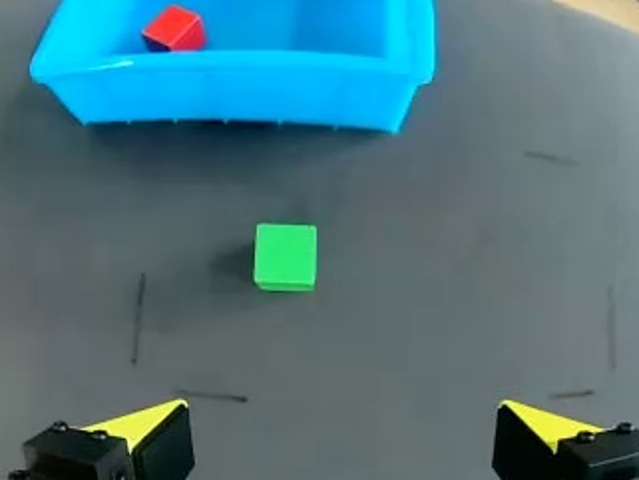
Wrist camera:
Query: Looking at this photo, what's the depth of the surface at column 130, row 363?
Result: 21.7 centimeters
Query: Looking at this photo, what's the depth of the surface at column 458, row 154?
Result: 25.6 centimeters
Query: Looking at this photo, what's the depth of the surface at column 76, row 216?
Result: 23.8 centimeters
Query: Looking at this photo, what's the depth of the surface at column 156, row 160?
Result: 25.0 centimeters
Query: Looking at this photo, what's the depth of the surface at column 221, row 114?
Result: 24.5 centimeters
Query: Looking at this photo, what's the depth of the surface at column 512, row 64?
Result: 27.9 centimeters
Query: I want to know how far the surface at column 556, row 70 is from the camera.
Result: 28.1 centimeters
Query: Any idea how far the surface at column 76, row 216 is from the surface at column 130, row 363?
Result: 9.9 centimeters
